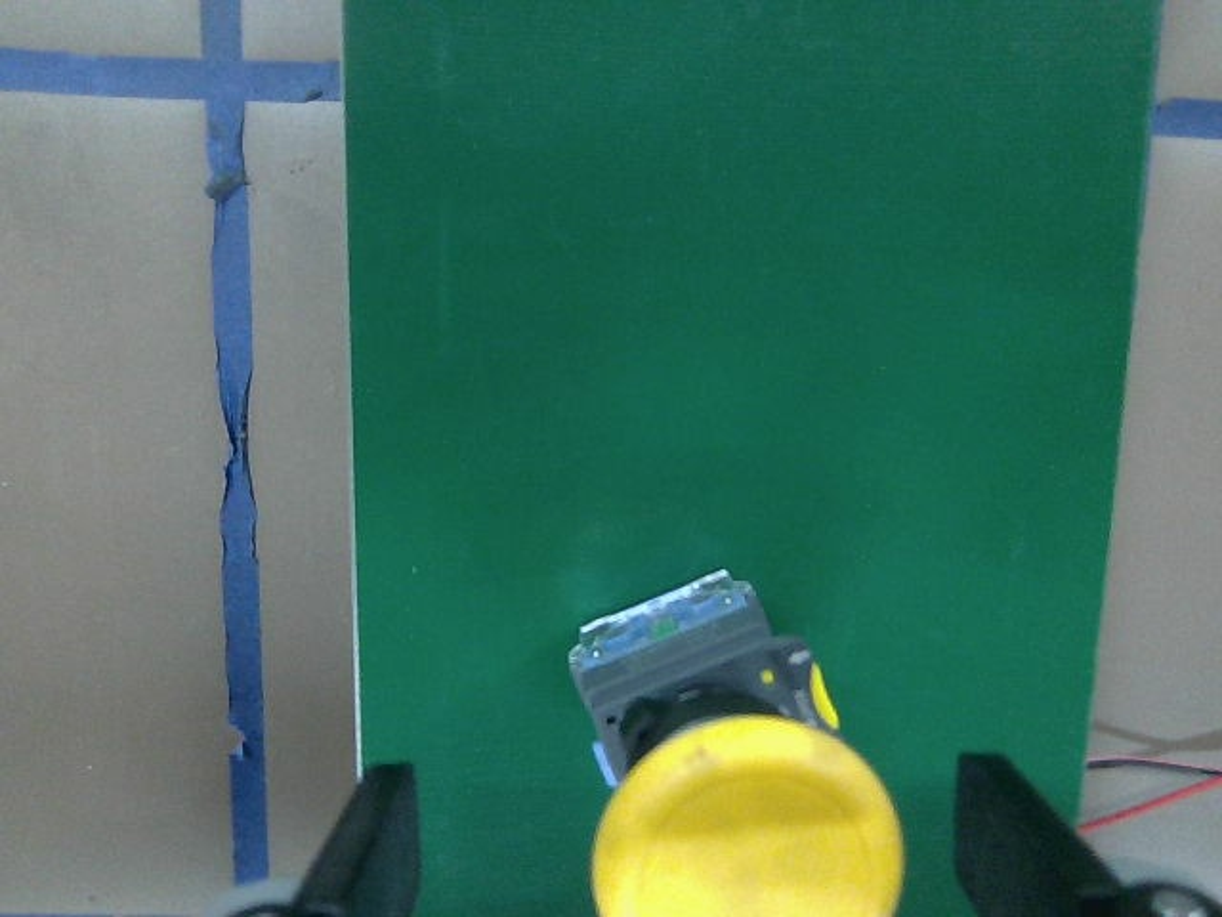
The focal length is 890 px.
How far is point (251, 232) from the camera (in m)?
0.23
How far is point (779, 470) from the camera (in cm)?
17.6
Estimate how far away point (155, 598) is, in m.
0.24
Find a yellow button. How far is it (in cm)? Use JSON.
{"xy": [745, 816], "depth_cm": 13.7}
